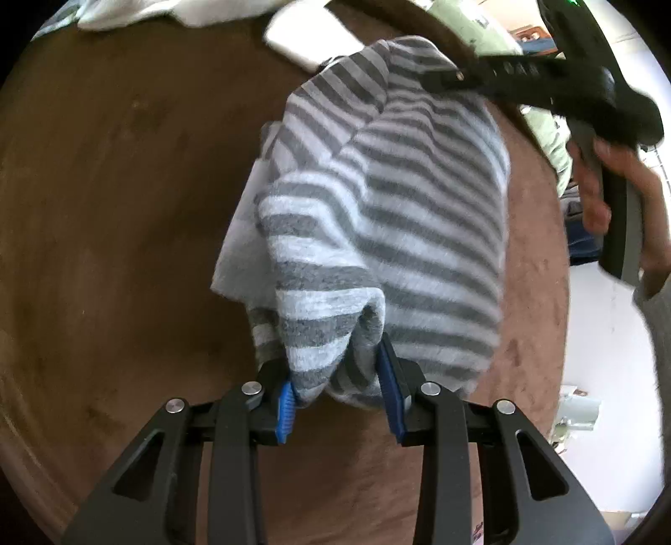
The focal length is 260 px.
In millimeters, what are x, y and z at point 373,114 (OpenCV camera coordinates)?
(26, -115, 154)

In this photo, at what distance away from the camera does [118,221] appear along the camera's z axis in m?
0.126

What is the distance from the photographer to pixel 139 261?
13.2 centimetres

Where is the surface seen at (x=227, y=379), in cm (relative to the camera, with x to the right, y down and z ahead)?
(-7.0, 6.5, 14.5)

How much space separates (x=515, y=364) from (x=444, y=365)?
303 mm

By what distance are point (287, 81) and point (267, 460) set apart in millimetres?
331

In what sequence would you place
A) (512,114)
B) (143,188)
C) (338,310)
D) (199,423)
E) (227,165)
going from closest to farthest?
(199,423), (338,310), (143,188), (227,165), (512,114)

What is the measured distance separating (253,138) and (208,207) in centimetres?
7.0

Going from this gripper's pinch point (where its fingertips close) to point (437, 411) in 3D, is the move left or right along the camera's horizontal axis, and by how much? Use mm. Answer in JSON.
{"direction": "right", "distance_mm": 28}

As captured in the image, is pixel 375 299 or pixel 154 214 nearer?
pixel 375 299

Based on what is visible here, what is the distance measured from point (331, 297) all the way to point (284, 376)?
0.109 feet

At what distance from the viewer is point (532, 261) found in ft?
1.270

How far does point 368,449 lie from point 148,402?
0.176 metres

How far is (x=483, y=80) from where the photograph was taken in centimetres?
11.3

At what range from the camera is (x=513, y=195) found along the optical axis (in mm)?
382

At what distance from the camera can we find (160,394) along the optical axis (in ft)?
0.399

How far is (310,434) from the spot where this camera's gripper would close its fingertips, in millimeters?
92

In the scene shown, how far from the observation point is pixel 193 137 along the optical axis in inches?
6.12

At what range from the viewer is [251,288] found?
0.386ft

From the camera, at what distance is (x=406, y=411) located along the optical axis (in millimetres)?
66

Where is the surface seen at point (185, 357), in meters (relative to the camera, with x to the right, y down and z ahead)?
(-0.095, 0.051, 0.136)

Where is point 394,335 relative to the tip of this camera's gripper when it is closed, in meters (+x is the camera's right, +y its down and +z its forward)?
(0.031, -0.004, 0.000)

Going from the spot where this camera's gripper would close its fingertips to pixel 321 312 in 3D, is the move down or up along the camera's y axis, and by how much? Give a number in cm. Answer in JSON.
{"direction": "up", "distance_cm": 2.2}

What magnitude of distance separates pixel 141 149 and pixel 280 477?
0.268 metres

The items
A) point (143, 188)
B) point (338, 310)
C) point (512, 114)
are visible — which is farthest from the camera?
point (512, 114)

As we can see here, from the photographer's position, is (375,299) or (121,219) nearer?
(375,299)
